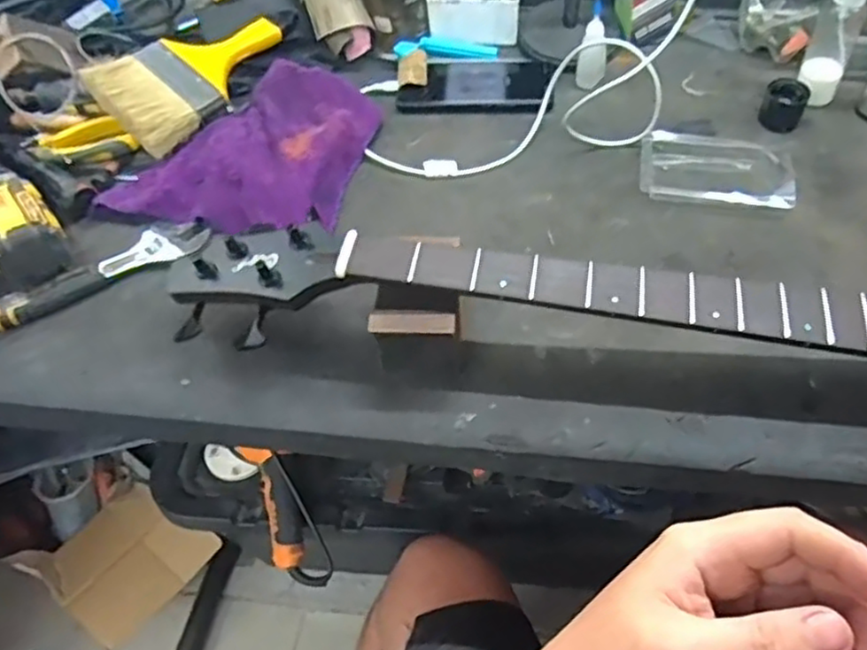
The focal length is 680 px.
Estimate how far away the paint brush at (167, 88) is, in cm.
69.0
